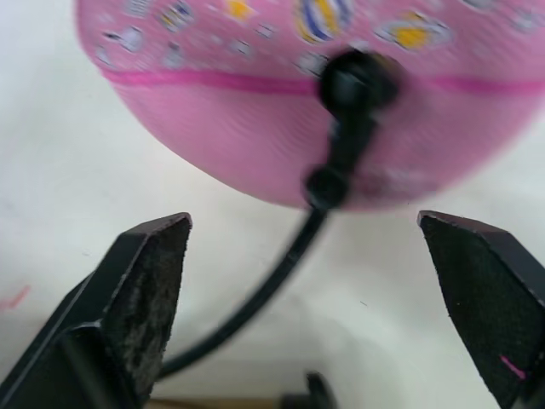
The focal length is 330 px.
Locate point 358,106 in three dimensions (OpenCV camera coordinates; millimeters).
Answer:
(22, -25, 88)

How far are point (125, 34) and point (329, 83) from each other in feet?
0.234

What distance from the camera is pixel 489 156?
94mm

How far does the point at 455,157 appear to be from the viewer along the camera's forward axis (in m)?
0.094

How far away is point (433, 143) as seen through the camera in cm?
9.4

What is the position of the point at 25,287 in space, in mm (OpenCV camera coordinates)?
(-147, 50, 196)

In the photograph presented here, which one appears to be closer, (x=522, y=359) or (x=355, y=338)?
(x=522, y=359)

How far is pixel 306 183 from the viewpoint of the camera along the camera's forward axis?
0.100 m

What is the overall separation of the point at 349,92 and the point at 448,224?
43 mm

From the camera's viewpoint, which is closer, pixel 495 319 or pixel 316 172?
pixel 495 319

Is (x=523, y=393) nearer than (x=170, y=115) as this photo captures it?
Yes

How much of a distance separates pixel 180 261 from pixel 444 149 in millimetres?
81

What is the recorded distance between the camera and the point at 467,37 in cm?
8.3

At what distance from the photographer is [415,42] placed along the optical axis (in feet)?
0.287

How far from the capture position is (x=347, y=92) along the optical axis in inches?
3.43

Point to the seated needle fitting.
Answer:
[352, 89]

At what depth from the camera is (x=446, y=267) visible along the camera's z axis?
87mm
